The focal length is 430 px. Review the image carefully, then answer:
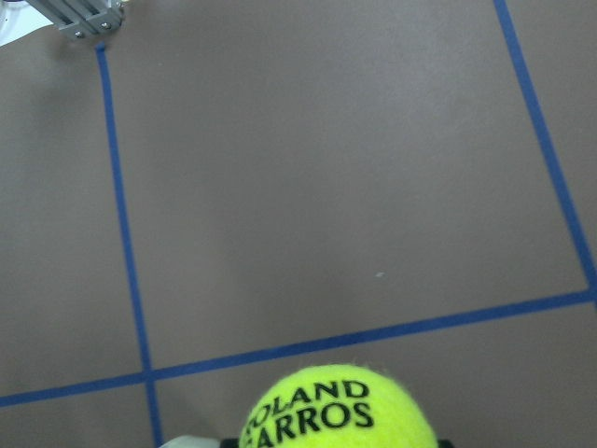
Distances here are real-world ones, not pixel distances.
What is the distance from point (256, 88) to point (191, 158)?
0.095 meters

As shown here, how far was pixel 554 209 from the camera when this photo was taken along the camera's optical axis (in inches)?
13.86

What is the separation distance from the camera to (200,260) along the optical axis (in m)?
0.412

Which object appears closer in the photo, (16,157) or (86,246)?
(86,246)

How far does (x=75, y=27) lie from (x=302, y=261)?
352mm

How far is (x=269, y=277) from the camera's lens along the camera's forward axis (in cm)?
39.5

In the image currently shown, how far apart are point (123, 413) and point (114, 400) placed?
15 millimetres

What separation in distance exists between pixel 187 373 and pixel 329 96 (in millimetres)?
291

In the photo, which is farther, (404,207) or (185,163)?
(185,163)

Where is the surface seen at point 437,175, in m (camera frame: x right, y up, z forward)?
(0.121, 0.041, 0.377)

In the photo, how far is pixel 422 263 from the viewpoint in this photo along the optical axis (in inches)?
14.47

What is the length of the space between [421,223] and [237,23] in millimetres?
275

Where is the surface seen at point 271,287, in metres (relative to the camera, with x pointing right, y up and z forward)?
(-0.024, -0.059, 0.393)

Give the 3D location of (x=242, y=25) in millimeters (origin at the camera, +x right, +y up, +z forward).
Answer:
(-57, 202, 441)

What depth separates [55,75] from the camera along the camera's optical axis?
0.483 meters

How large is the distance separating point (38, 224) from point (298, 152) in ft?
0.950

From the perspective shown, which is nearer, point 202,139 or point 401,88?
point 401,88

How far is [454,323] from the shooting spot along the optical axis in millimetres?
355

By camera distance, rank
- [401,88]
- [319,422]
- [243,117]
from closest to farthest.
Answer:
1. [319,422]
2. [401,88]
3. [243,117]

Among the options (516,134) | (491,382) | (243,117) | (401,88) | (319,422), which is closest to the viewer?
(319,422)

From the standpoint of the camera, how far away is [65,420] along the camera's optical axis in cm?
41.6

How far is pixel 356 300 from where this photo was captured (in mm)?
375

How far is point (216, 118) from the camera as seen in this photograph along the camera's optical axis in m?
0.431
